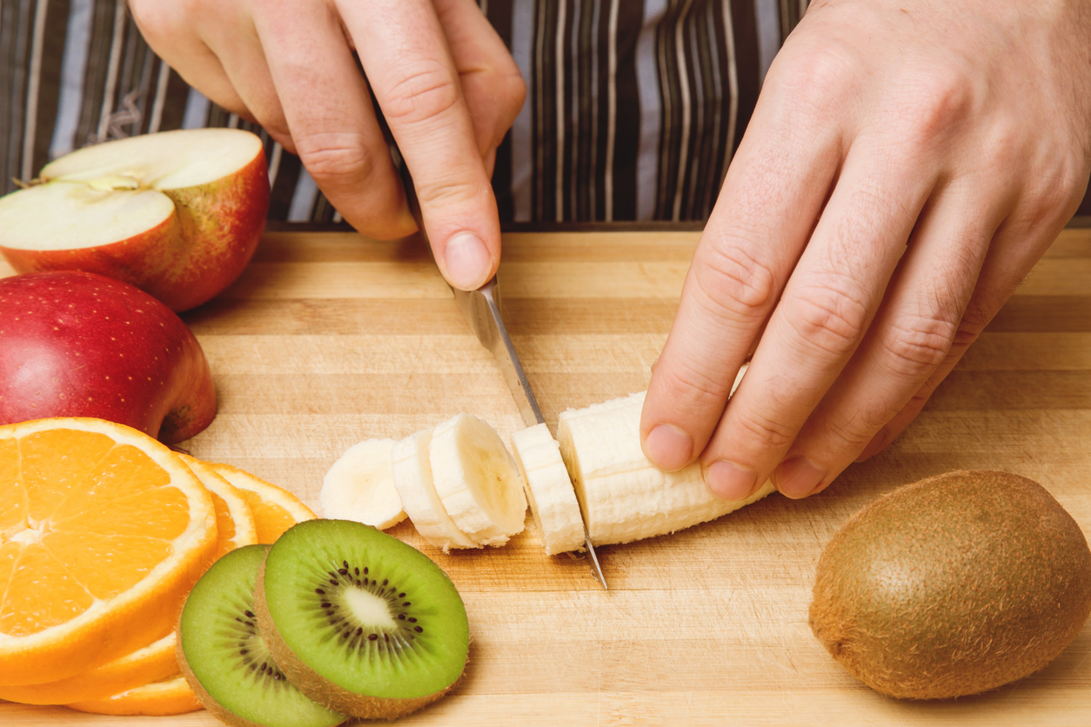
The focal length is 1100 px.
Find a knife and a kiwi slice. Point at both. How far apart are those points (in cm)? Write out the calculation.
Knife: at (497, 344), depth ~ 31.5 cm
Kiwi slice: at (361, 618), depth ~ 23.5 cm
Offset across the image ~ 6.5 cm
Depth offset = 31.5 - 23.5 = 8.0 cm
Straight-line distance = sqrt(offset across the image**2 + depth offset**2) = sqrt(6.5**2 + 8.0**2) = 10.3 cm
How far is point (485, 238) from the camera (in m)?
0.31
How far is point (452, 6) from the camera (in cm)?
33.7
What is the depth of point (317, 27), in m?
0.31
